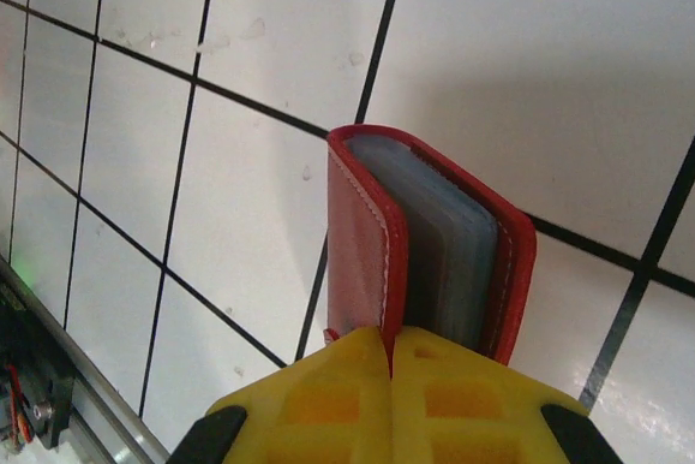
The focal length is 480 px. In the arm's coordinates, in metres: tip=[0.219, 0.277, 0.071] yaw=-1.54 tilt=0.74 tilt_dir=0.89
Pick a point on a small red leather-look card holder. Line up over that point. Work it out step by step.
Small red leather-look card holder: at (367, 222)
Spot straight below the gripper: (503, 291)
Error right in the picture ~ -0.002 m
Error up in the picture ~ 0.026 m
Picture right, in the arm's axes = (cos(yaw), sin(yaw)) = (cos(-1.54), sin(-1.54)) = (0.031, -1.000)
Picture up, in the arm's axes = (-sin(yaw), cos(yaw)) = (1.000, 0.031)
Move = error right * picture right + error up * picture up = -0.002 * (0.031, -1.000) + 0.026 * (1.000, 0.031) = (0.026, 0.003) m
New position = tip + move = (0.219, 0.277) + (0.026, 0.003) = (0.245, 0.280) m
Length of the move = sqrt(0.026**2 + 0.003**2) = 0.026 m
Lined up to begin with (within 0.02 m)? 0.026 >= 0.02, so no
